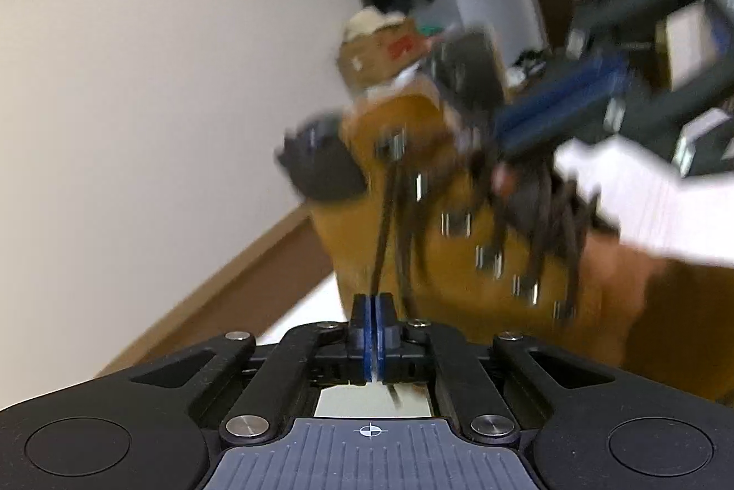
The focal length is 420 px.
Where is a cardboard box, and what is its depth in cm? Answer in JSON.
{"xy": [386, 49], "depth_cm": 213.7}
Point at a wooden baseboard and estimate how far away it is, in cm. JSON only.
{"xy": [235, 282], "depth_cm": 190.4}
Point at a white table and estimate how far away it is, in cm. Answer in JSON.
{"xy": [662, 198], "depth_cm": 35.5}
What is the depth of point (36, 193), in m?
1.263
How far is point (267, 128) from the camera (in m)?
2.027
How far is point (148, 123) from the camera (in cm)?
159.0
